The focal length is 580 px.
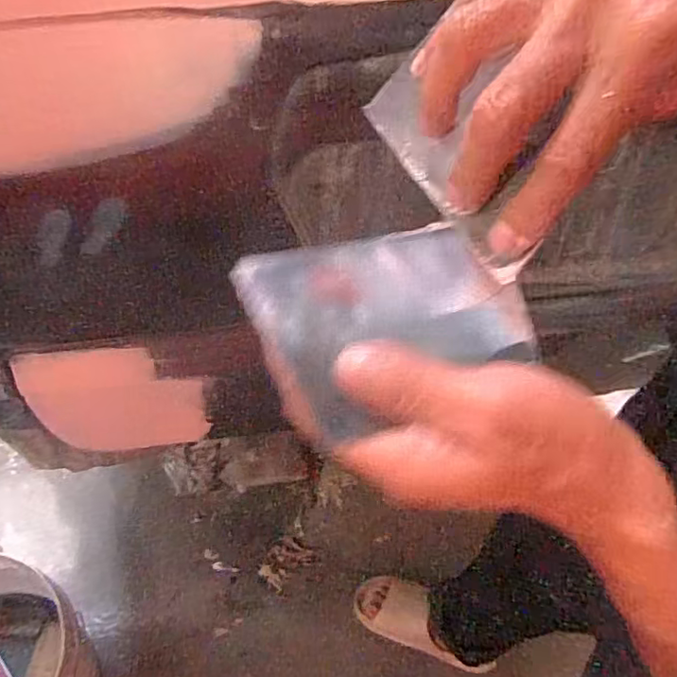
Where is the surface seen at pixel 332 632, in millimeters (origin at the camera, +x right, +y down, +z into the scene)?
(-11, 577, 1090)

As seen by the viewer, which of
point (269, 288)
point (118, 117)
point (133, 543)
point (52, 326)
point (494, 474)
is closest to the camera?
point (494, 474)

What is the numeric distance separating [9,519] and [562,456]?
1.259m

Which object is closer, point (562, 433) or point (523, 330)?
point (562, 433)

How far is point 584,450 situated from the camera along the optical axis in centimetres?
21.5

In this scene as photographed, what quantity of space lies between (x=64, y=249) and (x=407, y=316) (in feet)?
1.108

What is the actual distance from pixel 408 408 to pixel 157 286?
0.358m

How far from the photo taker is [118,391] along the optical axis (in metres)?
0.593

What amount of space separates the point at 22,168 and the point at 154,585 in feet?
3.152

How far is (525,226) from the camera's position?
0.253m

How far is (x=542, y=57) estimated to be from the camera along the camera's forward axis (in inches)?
8.62

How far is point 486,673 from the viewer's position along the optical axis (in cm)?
104.0

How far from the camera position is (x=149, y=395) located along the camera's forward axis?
1.988 ft

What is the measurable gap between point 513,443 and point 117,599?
1113mm

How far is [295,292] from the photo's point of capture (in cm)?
24.9

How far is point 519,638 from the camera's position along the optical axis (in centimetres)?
103.6

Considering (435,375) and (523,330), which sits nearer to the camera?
(435,375)

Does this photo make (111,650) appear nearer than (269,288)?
No

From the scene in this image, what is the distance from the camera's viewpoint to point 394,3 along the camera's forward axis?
0.387 m

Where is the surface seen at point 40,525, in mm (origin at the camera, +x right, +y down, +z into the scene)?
(-632, 396, 1144)

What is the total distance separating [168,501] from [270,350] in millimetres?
1119

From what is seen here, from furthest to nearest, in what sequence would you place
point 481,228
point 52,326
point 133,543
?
point 133,543 → point 52,326 → point 481,228

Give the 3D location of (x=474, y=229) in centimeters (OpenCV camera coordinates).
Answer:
(6.1, -4.8, 27.8)
